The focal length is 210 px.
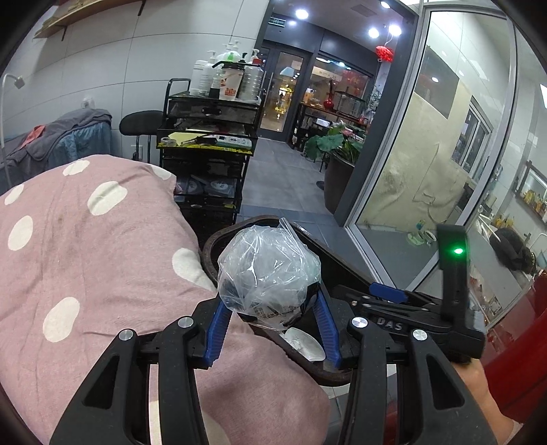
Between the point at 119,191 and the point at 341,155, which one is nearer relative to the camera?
the point at 119,191

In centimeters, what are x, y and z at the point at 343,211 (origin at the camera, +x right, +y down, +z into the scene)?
(59.0, -15.4, 172.4)

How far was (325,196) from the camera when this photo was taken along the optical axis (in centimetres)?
225.0

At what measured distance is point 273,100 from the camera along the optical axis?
12.234 feet

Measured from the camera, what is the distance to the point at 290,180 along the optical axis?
2642mm

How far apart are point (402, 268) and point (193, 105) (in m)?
1.649

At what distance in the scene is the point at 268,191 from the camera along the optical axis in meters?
2.240

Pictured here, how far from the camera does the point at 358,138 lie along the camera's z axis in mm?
2163

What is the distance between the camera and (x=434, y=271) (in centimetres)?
90.2

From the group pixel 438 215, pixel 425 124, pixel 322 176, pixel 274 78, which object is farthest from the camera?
pixel 274 78

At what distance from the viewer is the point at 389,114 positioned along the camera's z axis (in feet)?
3.818

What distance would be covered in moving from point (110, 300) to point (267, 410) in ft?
0.549

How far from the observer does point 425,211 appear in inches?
70.82

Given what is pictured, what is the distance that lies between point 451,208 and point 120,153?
3.256m

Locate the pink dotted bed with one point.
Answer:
(85, 253)

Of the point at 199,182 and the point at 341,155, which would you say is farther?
the point at 341,155

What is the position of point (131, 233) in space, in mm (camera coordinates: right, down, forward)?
(-172, 5, 210)

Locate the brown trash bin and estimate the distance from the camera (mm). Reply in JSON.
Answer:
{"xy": [211, 245], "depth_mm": 309}

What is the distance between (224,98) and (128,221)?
0.592 metres
